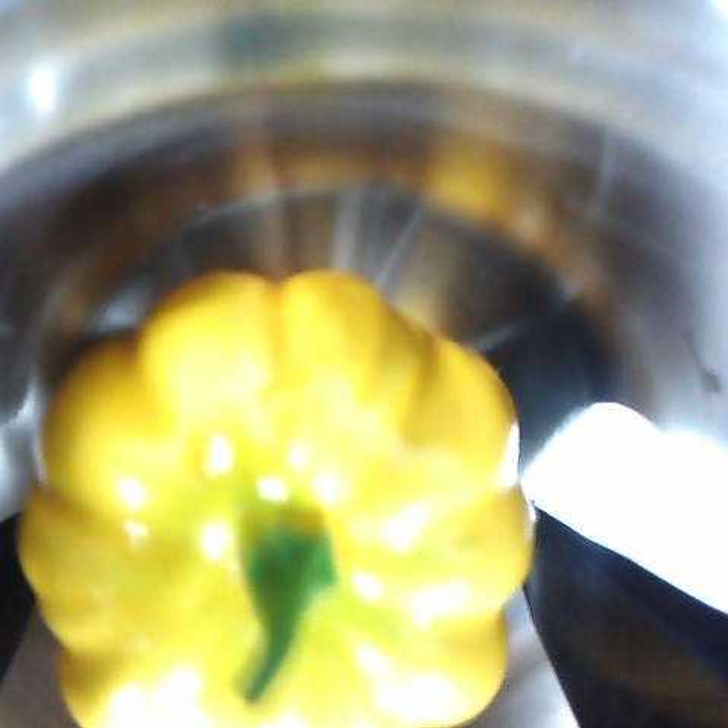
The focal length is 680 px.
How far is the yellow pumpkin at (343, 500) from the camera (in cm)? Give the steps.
Physical span ≈ 6.7 cm
Endpoints: (29, 500), (523, 500)
Span in the image = 523 − 29 = 494 px
Depth = focal length × physical span / span in the image = 680 × 6.7 / 494 = 9.2 cm
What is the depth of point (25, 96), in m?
0.13
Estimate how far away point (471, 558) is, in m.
0.09
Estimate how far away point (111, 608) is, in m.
0.09
